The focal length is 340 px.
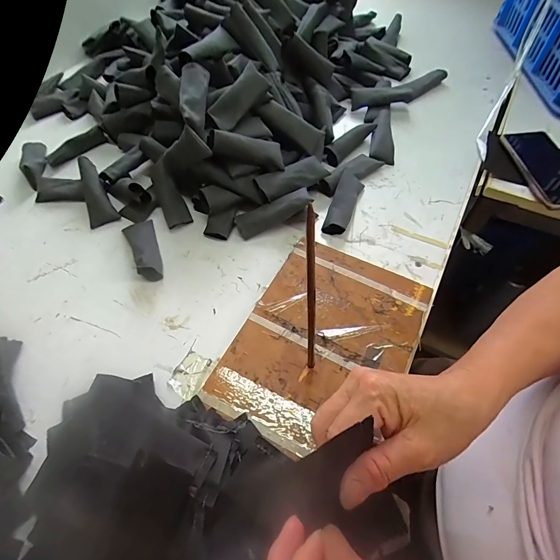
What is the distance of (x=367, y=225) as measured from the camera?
47.9cm

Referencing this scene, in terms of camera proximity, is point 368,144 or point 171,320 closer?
point 171,320

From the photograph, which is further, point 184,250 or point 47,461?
point 184,250

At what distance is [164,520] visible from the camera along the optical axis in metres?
0.277

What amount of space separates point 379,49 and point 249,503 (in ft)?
2.586

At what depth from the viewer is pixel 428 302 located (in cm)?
39.6

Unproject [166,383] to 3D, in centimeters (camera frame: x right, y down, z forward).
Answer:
(-12.3, 11.2, 36.5)

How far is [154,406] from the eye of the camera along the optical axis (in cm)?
32.8

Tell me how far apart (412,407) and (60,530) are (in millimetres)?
314

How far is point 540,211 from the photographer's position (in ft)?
1.615

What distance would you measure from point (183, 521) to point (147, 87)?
24.49 inches

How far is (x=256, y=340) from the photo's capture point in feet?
1.242

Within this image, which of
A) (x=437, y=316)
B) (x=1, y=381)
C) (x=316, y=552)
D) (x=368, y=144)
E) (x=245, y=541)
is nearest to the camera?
(x=316, y=552)

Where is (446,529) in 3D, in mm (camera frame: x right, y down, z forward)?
(150, 224, 303)

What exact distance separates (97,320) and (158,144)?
0.899 feet

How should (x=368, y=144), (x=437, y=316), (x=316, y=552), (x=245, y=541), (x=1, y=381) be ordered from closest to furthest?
1. (x=316, y=552)
2. (x=245, y=541)
3. (x=1, y=381)
4. (x=368, y=144)
5. (x=437, y=316)

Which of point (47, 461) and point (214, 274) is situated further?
point (214, 274)

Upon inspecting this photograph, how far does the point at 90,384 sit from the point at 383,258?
378mm

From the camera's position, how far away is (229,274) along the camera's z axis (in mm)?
442

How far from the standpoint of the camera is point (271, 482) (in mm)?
294

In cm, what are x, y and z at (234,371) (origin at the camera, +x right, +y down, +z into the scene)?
(-4.8, 9.8, 36.0)

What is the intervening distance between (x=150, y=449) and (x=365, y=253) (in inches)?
13.07

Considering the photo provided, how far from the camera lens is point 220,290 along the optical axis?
42.8cm
